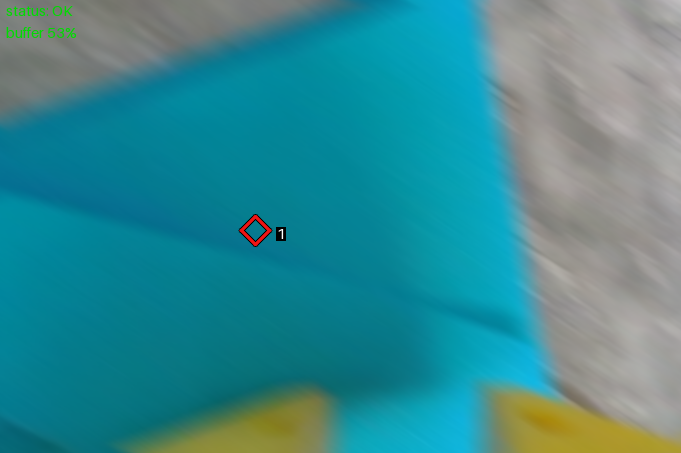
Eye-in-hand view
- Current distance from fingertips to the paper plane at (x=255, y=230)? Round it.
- Approximately 0.04 m
